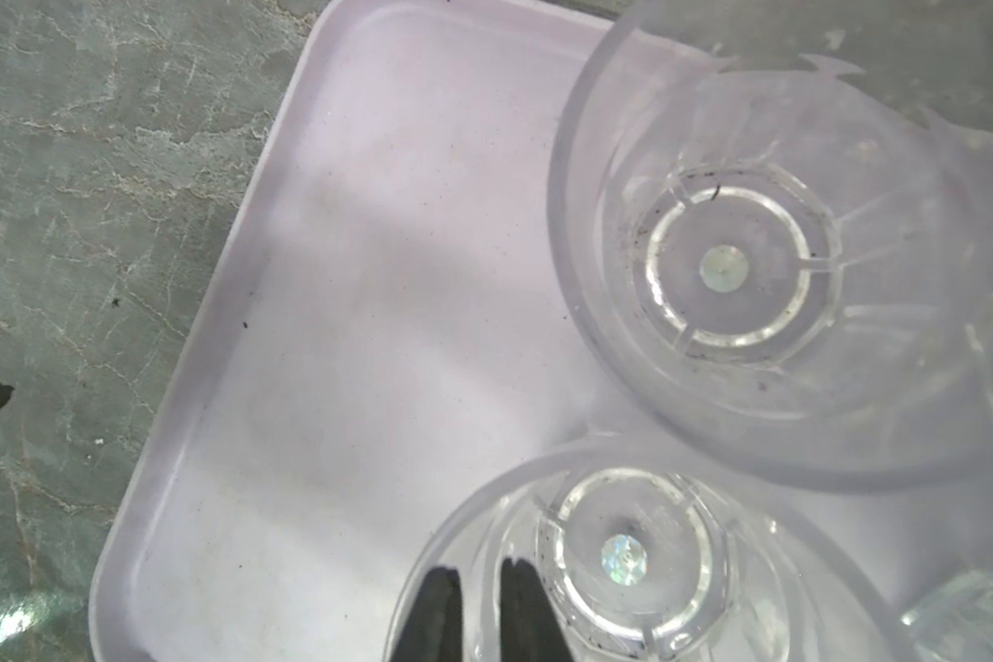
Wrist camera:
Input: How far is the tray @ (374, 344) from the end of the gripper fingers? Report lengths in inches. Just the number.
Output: 4.4
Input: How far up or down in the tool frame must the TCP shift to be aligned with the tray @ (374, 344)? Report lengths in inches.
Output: down: 0.8
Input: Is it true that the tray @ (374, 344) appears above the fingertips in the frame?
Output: yes
